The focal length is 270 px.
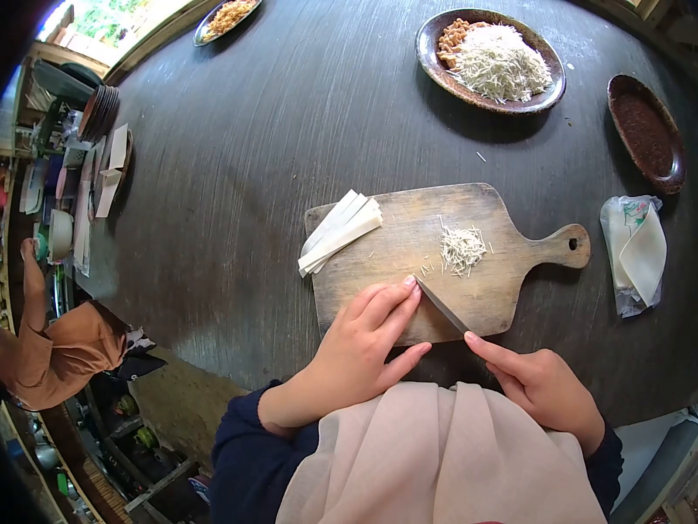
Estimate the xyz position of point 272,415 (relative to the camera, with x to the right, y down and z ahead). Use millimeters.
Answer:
(-90, 171, 259)

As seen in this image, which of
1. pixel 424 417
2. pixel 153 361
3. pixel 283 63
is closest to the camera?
pixel 424 417

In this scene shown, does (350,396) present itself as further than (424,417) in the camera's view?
Yes

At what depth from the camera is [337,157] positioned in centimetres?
29.8

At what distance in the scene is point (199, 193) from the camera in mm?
357

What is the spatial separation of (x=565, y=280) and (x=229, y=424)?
0.457 meters

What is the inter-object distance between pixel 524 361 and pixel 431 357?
0.111m

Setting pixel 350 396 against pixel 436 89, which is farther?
pixel 436 89

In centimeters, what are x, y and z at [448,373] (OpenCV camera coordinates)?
(11.1, 12.6, 26.8)

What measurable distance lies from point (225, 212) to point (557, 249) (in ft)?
1.367

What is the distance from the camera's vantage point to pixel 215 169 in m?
0.347

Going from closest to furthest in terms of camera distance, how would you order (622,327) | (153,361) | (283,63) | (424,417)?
(424,417), (622,327), (283,63), (153,361)

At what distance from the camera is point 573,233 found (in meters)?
0.214

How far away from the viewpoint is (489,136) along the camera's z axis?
9.75 inches

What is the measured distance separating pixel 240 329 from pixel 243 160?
0.762ft

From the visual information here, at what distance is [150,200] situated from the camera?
40.3cm

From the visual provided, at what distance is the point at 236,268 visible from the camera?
340mm

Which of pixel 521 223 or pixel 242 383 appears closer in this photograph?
pixel 521 223

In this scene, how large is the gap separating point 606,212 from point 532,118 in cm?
14.5

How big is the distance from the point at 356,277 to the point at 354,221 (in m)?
0.058

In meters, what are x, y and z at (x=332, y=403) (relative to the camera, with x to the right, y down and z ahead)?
(-0.017, 0.127, 0.217)

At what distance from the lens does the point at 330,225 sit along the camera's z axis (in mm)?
283

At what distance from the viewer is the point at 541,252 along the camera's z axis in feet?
0.744
